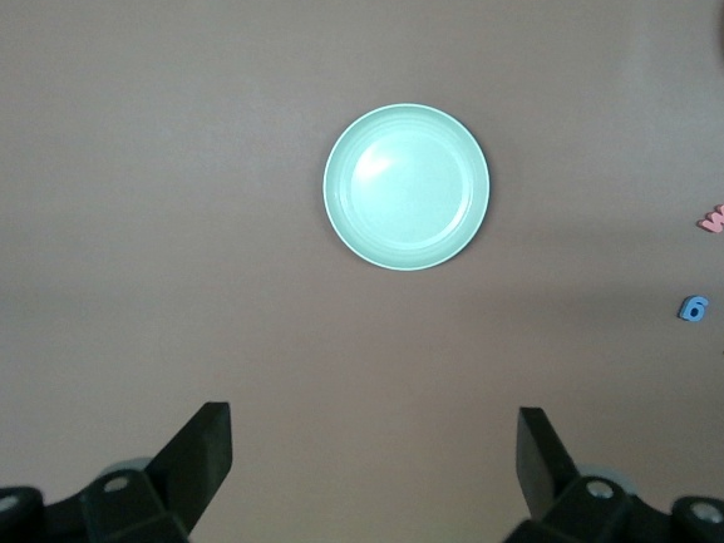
Let me know whether the green plate exceeds 13 centimetres in width. Write 1 for yes and 0 for no.
Answer:
1
At what distance from the camera does the green plate appear? Measure in cm. Number only.
Answer:
60.1
